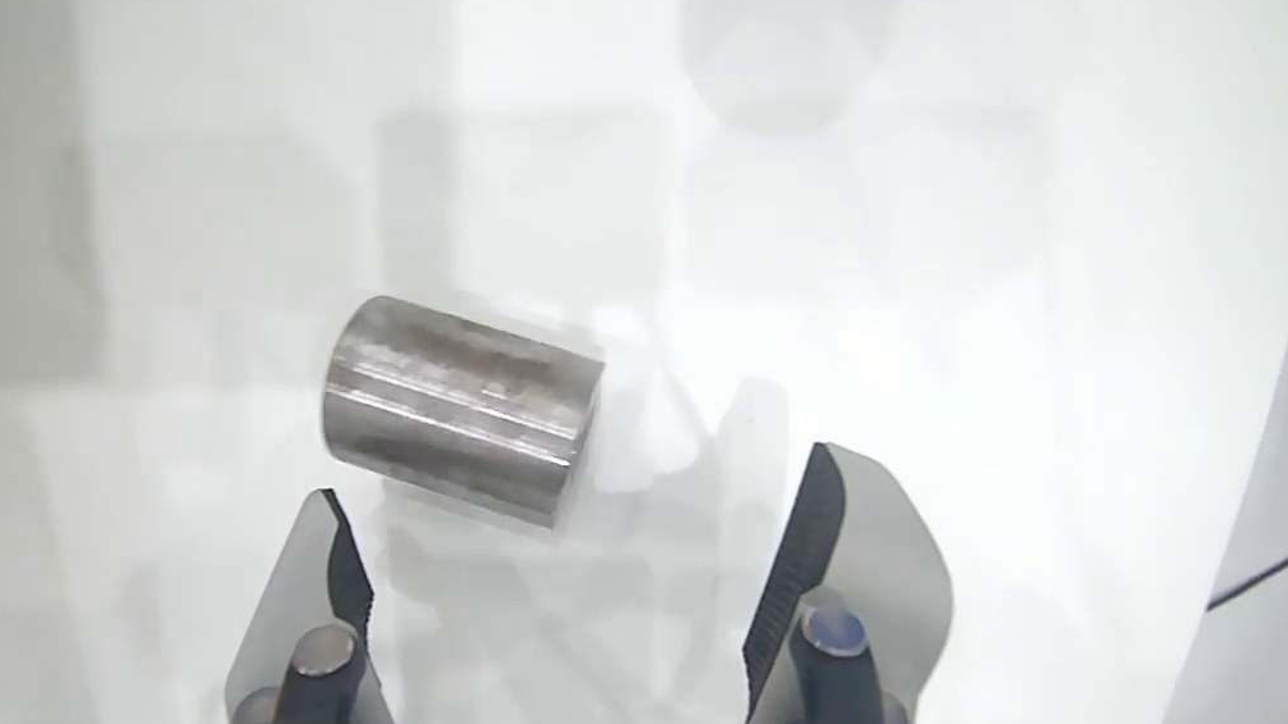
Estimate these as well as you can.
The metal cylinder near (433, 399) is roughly 0.035 metres across.
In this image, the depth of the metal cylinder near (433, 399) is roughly 0.121 metres.
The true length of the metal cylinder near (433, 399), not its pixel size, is 0.052 metres.
